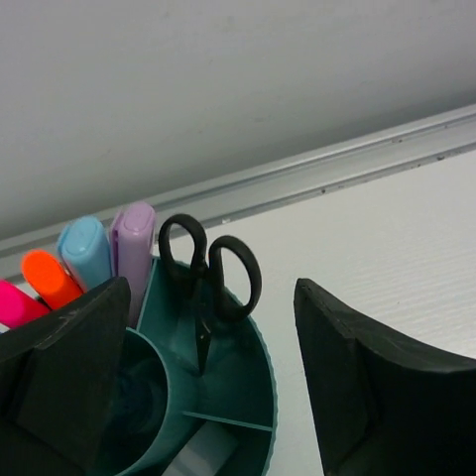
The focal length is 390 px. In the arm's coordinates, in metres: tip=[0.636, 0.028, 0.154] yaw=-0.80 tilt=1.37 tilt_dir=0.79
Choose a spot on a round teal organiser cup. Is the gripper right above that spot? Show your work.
Round teal organiser cup: at (194, 402)
Going straight down, the gripper lands at: (223, 315)
Error right in the picture ~ -0.017 m
Error up in the picture ~ -0.036 m
Picture right, in the arm's axes = (cos(yaw), sin(yaw)) = (cos(-0.80), sin(-0.80)) = (0.697, -0.717)
Picture up, in the arm's axes = (-sin(yaw), cos(yaw)) = (0.717, 0.697)
Move = error right * picture right + error up * picture up = -0.017 * (0.697, -0.717) + (-0.036) * (0.717, 0.697) = (-0.038, -0.013) m
Goal = tip + move = (0.636, 0.028) + (-0.038, -0.013) = (0.598, 0.015) m
Distance to move = sqrt((-0.038)**2 + (-0.013)**2) = 0.040 m
Lined up (within 0.02 m)? 0.040 >= 0.02, so no
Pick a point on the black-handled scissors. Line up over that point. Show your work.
Black-handled scissors: at (189, 278)
Going straight down, the gripper lands at: (223, 315)
Error right in the picture ~ -0.016 m
Error up in the picture ~ 0.018 m
Picture right, in the arm's axes = (cos(yaw), sin(yaw)) = (cos(-0.80), sin(-0.80)) = (0.697, -0.717)
Picture up, in the arm's axes = (-sin(yaw), cos(yaw)) = (0.717, 0.697)
Move = error right * picture right + error up * picture up = -0.016 * (0.697, -0.717) + 0.018 * (0.717, 0.697) = (0.002, 0.024) m
Goal = tip + move = (0.636, 0.028) + (0.002, 0.024) = (0.638, 0.052) m
Distance to move = sqrt(0.002**2 + 0.024**2) = 0.024 m
Lined up already (within 0.02 m)? 0.024 >= 0.02, so no
